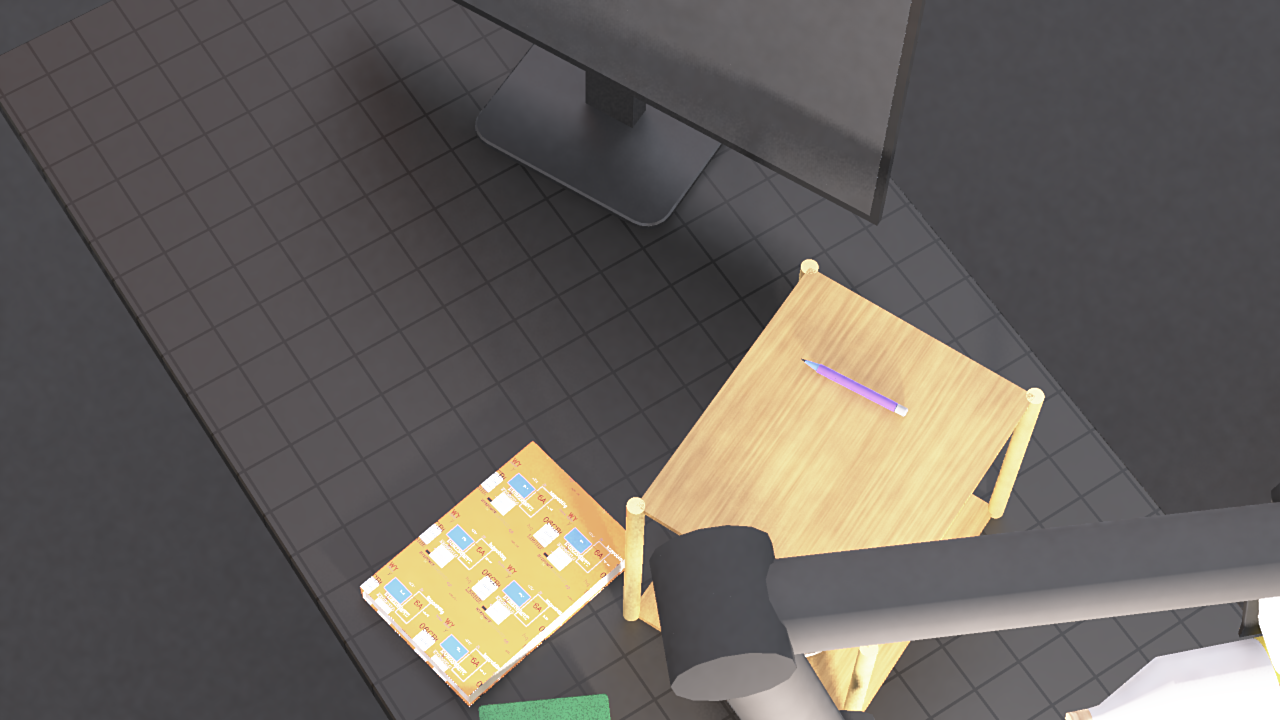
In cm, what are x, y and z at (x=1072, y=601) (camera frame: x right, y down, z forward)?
(28.3, 15.8, 166.5)

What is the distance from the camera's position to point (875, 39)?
2.134 metres

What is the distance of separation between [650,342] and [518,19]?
1.103ft

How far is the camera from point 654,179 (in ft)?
8.122

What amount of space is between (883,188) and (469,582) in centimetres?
51.7

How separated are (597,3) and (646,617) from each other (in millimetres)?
563

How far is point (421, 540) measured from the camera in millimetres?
2276

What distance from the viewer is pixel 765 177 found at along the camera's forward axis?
249.1 cm

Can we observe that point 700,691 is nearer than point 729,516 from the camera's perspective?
Yes

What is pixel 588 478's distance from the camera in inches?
91.99

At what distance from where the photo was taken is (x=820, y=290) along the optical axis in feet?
7.105

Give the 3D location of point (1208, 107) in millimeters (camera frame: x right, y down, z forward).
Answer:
(816, -362, 3650)

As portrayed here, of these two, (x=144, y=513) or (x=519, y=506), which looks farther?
(x=144, y=513)

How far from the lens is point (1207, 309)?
349.6 cm

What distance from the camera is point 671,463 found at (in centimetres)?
208.7

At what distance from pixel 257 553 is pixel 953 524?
1.261 metres

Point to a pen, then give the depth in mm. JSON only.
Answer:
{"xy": [858, 388], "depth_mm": 2115}

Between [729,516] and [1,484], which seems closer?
[729,516]
